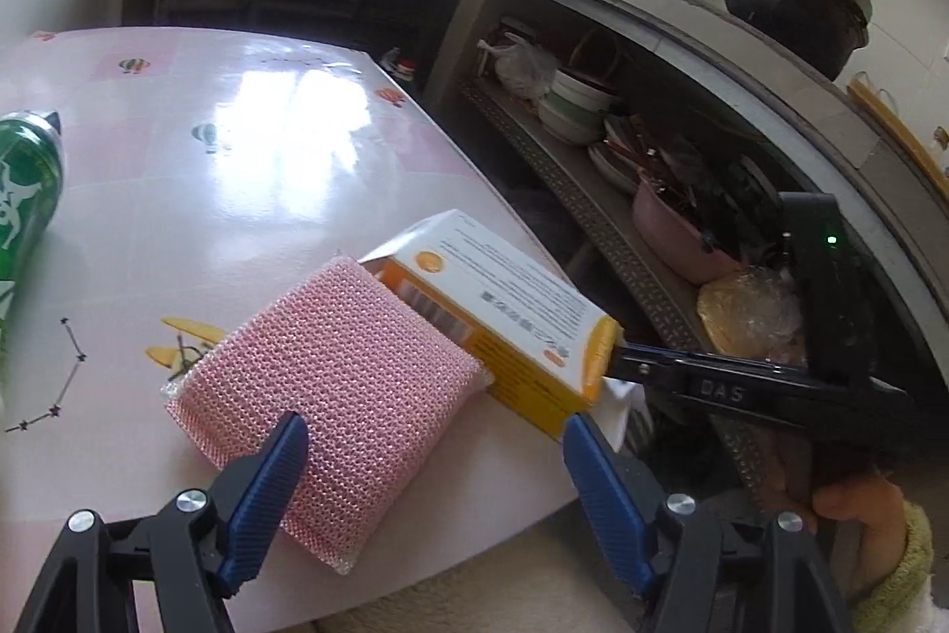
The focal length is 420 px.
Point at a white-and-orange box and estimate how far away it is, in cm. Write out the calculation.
Location: (545, 343)
Opposite edges: (400, 234), (598, 393)
Size in pixels = √((598 - 400)² + (393 - 234)²) = 254 px
True size ≈ 12.1 cm
Distance from the camera = focal length × true size / size in pixels = 420 × 12.1 / 254 = 20.0 cm
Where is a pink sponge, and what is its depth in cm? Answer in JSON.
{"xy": [376, 383], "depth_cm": 13.8}
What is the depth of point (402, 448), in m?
0.128
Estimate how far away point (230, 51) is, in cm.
36.9
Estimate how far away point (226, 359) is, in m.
0.122
